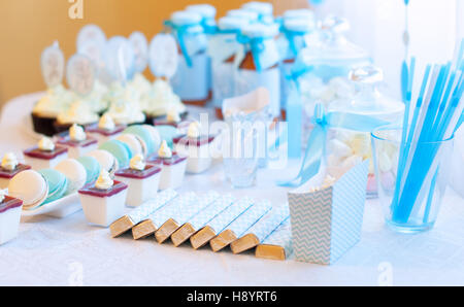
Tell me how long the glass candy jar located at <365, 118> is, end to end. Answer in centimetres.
Maybe 16.5 cm.
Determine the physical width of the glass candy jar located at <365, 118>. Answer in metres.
Something like 0.092 m.
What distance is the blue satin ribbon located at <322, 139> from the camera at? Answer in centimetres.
Looks like 130.0 cm.
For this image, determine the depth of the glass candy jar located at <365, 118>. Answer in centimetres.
128.1 cm from the camera.
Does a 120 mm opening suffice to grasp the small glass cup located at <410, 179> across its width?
yes
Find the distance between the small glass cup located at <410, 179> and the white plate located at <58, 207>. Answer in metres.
About 0.438 m.
